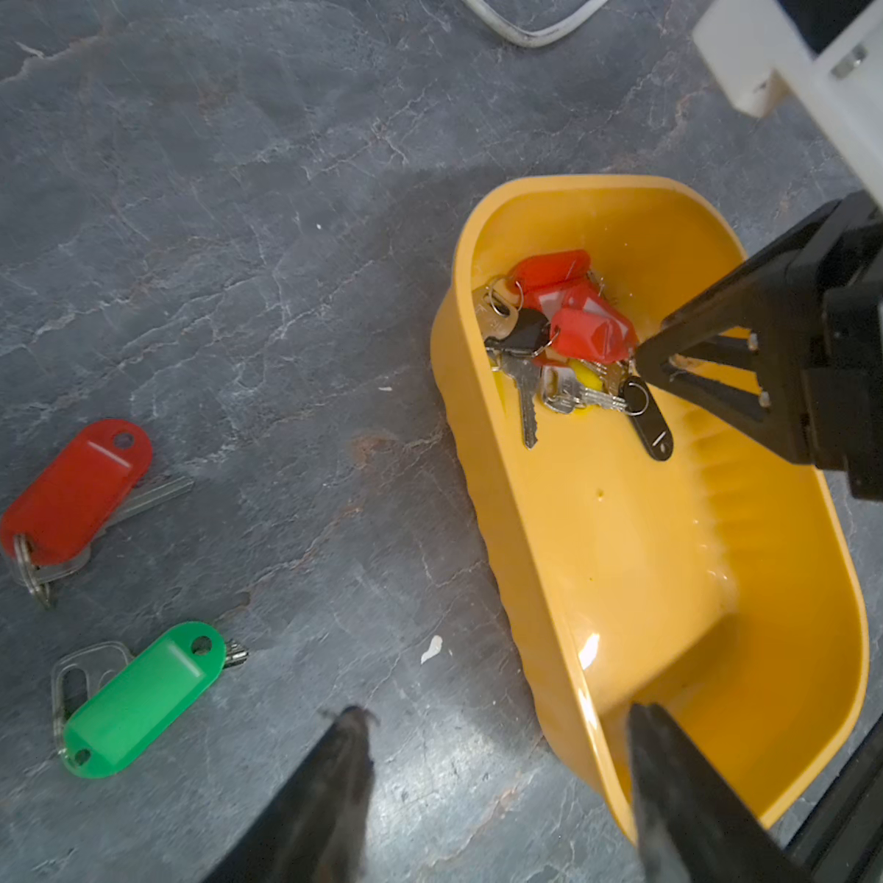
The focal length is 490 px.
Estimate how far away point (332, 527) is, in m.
0.20
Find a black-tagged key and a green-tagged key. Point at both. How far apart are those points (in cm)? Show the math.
Black-tagged key: pixel (644, 415), depth: about 27.2 cm
Green-tagged key: pixel (110, 731), depth: about 15.1 cm
Difference across the image: about 22.1 cm
Depth difference = 27.2 - 15.1 = 12.1 cm
Total distance = sqrt(difference across the image^2 + depth difference^2) = sqrt(22.1^2 + 12.1^2) = 25.2 cm
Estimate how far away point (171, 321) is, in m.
0.18
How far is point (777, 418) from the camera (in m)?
0.17
